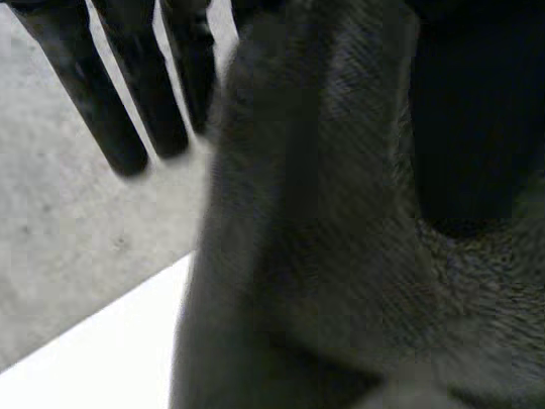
Depth of the point at (126, 283) from the viewer?
Answer:
611 mm
Depth of the point at (59, 168) from the viewer?
Answer:
565 mm
Depth of the point at (67, 183) from the viewer?
Answer:
570 mm
Depth of the point at (26, 250) from the viewer?
Answer:
521 mm
Depth of the point at (160, 343) from the viewer?
Answer:
358 mm
Depth of the point at (81, 404) from the viewer?
Answer:
306 mm
